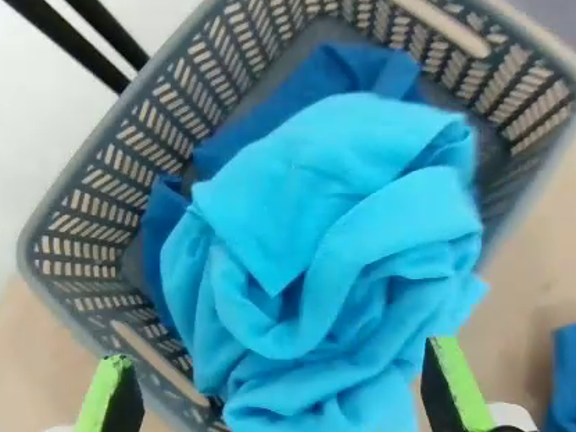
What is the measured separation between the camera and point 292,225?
0.252m

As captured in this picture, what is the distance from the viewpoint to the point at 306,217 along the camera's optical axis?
0.823 ft

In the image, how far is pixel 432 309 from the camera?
218mm

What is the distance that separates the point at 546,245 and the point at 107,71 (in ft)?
1.485

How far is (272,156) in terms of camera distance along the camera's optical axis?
26.2cm

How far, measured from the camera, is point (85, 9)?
16.40 inches

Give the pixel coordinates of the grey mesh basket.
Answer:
(267, 21)

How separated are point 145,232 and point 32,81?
1.562 ft

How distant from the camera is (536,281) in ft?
1.153

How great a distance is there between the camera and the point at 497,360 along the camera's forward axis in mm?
344

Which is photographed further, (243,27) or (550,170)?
(243,27)

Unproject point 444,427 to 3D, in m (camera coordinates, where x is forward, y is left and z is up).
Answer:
(0.109, -0.038, -0.050)

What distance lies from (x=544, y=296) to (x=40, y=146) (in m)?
0.728

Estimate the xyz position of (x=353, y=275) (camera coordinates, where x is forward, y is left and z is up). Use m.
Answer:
(0.217, -0.028, -0.026)

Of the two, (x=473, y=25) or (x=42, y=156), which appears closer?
(x=473, y=25)

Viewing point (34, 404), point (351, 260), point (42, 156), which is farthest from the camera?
point (42, 156)

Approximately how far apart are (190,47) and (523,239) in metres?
0.277

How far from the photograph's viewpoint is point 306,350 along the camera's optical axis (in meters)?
0.231
